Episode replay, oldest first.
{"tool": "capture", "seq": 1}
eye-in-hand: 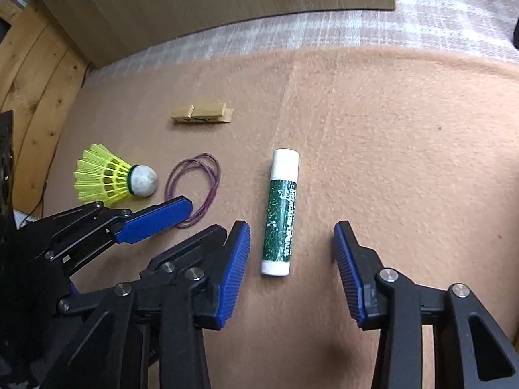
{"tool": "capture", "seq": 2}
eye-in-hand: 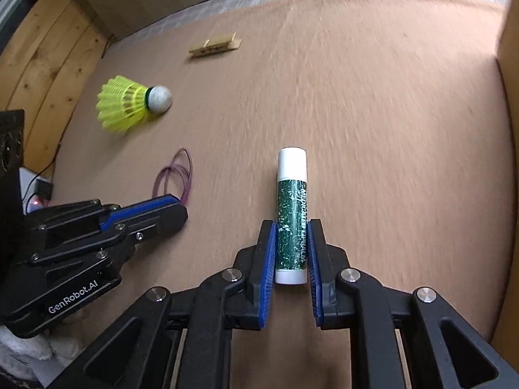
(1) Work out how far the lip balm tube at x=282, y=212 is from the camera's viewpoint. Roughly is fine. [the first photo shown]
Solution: 130 millimetres.
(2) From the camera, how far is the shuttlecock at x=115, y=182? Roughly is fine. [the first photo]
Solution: I'd say 170 millimetres.
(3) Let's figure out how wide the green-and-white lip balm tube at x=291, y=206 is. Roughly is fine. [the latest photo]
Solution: Somewhere near 15 millimetres.
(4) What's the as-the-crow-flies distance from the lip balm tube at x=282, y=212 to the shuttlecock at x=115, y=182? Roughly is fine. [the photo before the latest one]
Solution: I'd say 149 millimetres.
